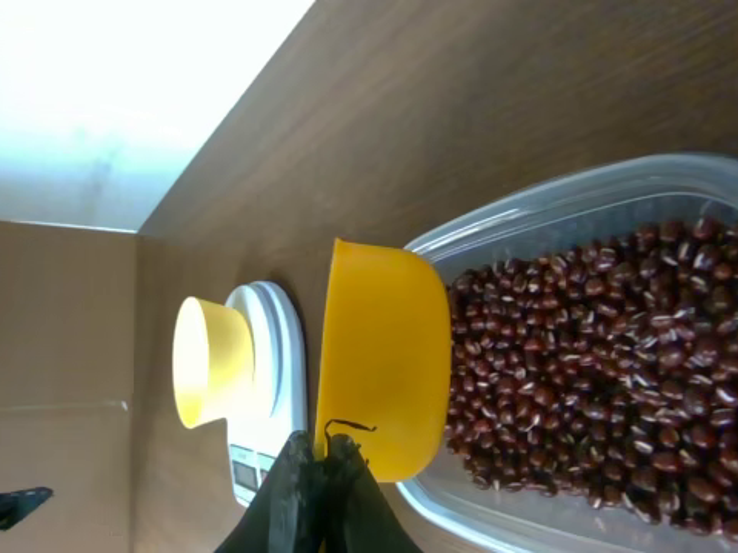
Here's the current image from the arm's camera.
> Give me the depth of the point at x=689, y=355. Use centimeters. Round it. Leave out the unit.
16
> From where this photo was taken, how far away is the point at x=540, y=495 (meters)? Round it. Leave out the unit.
0.19
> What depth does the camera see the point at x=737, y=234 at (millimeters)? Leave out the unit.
153
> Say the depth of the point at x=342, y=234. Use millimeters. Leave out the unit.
408
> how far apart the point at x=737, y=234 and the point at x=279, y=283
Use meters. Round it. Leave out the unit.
0.40
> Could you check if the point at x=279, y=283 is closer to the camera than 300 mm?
No
